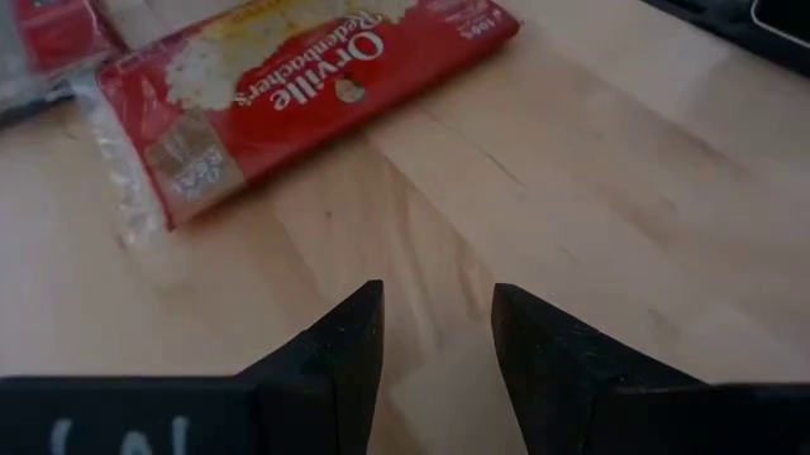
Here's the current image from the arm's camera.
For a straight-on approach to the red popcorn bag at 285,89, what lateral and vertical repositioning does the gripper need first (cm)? left: 5.9 and up: 5.3
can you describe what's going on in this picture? a dark two-fingered gripper is hovering over a light wooden surface with its jaws apart. a red orville redenbacher's packet lies near the top, with part of another red packet at the left edge and something black in the top right corner.
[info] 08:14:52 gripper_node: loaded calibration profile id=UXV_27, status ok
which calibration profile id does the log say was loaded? the log says the loaded calibration profile id was UXV_27.
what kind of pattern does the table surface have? light wood grain
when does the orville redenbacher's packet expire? i can't tell its expiry date from this photo.
